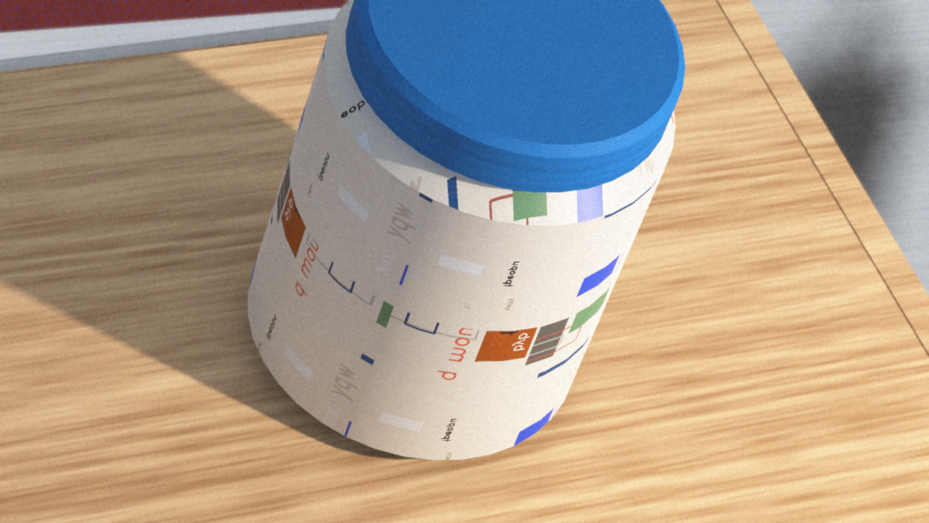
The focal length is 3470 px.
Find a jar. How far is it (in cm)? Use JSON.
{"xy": [461, 213], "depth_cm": 74.2}
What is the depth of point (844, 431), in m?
0.850
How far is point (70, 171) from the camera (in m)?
0.842
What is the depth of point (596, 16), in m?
0.763
